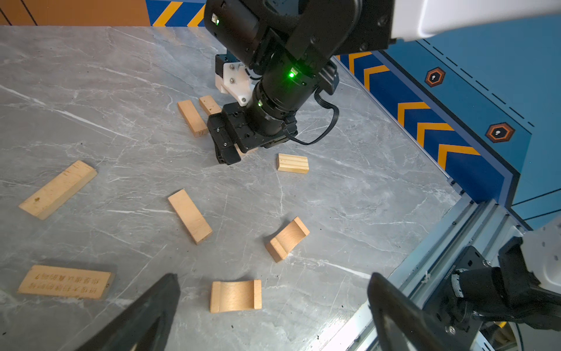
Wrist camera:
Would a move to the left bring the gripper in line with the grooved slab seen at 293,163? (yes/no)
no
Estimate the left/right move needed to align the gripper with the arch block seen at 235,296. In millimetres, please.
46 millimetres left to line up with the arch block seen at 235,296.
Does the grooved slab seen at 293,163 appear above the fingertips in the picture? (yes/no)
Yes.
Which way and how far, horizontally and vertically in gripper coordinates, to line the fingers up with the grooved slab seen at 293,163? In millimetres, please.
To line the gripper up with the grooved slab seen at 293,163 in its own frame, it should move 41 millimetres right and 67 millimetres down.
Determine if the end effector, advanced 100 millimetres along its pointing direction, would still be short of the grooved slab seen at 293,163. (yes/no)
yes
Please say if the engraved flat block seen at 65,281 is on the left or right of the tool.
Left for the engraved flat block seen at 65,281.
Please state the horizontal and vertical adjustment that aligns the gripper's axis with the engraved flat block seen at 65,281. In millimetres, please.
To line the gripper up with the engraved flat block seen at 65,281 in its own frame, it should move 220 millimetres left and 104 millimetres down.
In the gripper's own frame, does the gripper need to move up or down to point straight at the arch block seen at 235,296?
To aim directly at the arch block seen at 235,296, the end effector must shift, in its own frame, down.
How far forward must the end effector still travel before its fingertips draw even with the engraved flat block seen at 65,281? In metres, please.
I'd say 0.080 metres.
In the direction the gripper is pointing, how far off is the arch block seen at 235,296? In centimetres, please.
Around 9.5 centimetres forward.
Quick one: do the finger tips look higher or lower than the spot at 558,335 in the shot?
In the shot, the finger tips appear higher than the spot at 558,335.
